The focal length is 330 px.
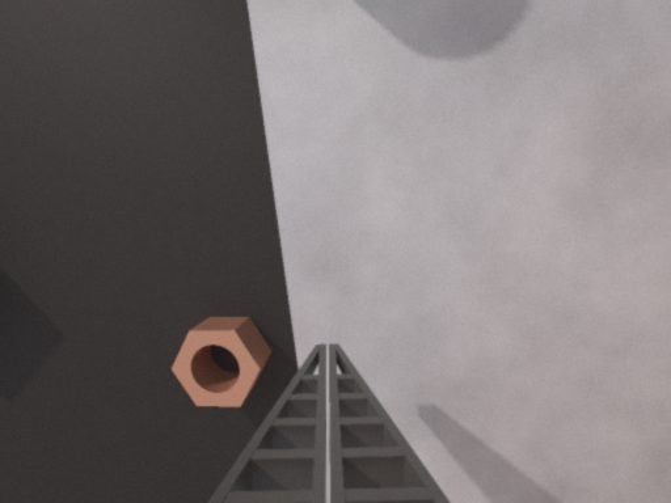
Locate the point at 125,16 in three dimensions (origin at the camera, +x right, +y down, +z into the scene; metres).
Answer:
(-0.086, -0.096, 0.134)

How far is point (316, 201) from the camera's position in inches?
5.37

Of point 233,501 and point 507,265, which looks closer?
point 233,501

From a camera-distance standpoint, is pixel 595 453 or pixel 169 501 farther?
pixel 169 501

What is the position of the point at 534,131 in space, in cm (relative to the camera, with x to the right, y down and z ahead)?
(7.7, -4.6, 12.6)

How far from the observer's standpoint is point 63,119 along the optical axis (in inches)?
5.56

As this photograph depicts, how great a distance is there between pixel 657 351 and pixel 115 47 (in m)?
0.25

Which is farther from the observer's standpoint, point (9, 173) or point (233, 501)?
point (9, 173)

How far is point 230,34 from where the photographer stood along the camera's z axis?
13.1 cm

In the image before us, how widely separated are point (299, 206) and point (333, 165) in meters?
0.02

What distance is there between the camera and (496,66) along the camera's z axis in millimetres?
124

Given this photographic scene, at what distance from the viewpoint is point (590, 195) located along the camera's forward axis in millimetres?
127

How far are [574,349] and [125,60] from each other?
8.72 inches

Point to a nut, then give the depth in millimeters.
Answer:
(209, 373), 141 millimeters

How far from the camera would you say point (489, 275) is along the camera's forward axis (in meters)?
0.13

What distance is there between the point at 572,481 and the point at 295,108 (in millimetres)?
198

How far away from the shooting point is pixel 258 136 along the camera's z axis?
5.31 inches

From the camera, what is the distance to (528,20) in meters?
0.12
